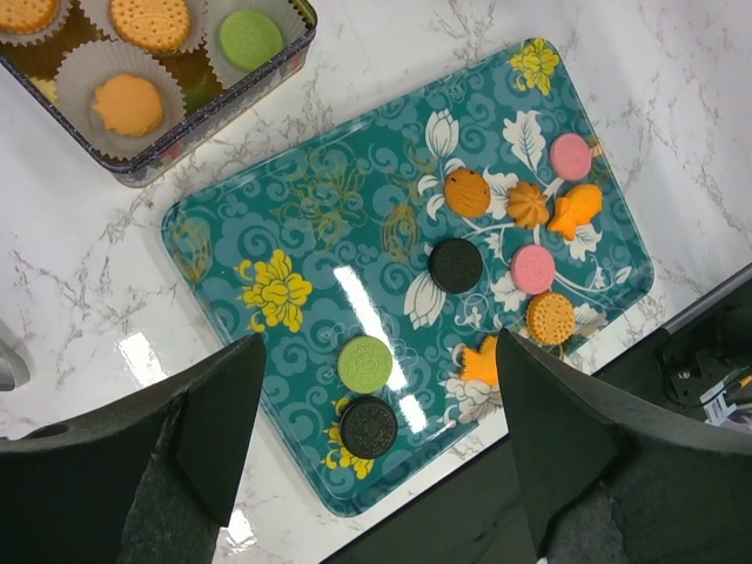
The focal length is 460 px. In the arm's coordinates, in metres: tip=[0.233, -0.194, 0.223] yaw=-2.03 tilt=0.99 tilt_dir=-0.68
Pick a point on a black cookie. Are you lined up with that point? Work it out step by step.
Black cookie: pixel (369, 420)
Spot straight below the gripper: (294, 327)
Offset right in the picture: about 0.056 m
Offset up in the picture: about -0.071 m
Picture right, in the arm's axes = (cos(yaw), sin(yaw)) = (cos(-2.03), sin(-2.03)) = (-0.443, -0.896)
Picture up, in the arm's axes = (-sin(yaw), cos(yaw)) = (0.896, -0.443)
Move = offset right * picture right + offset up * picture up = 0.056 * (-0.443, -0.896) + (-0.071) * (0.896, -0.443) = (-0.088, -0.019) m
Goal = tip + move = (0.233, -0.194) + (-0.088, -0.019) = (0.145, -0.213) m
Length of the move = sqrt((-0.088)^2 + (-0.019)^2) = 0.090 m
Lined up (within 0.02 m)? 0.090 >= 0.02, so no
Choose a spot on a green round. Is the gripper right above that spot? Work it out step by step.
Green round: pixel (364, 363)
Spot straight below the gripper: (294, 327)
Offset right in the picture: about 0.053 m
Offset up in the picture: about -0.028 m
Picture right, in the arm's axes = (cos(yaw), sin(yaw)) = (cos(-2.03), sin(-2.03)) = (-0.443, -0.896)
Picture up, in the arm's axes = (-sin(yaw), cos(yaw)) = (0.896, -0.443)
Move = offset right * picture right + offset up * picture up = 0.053 * (-0.443, -0.896) + (-0.028) * (0.896, -0.443) = (-0.049, -0.035) m
Goal = tip + move = (0.233, -0.194) + (-0.049, -0.035) = (0.184, -0.229) m
Length of the move = sqrt((-0.049)^2 + (-0.035)^2) = 0.060 m
Lined up (within 0.02 m)? 0.060 >= 0.02, so no
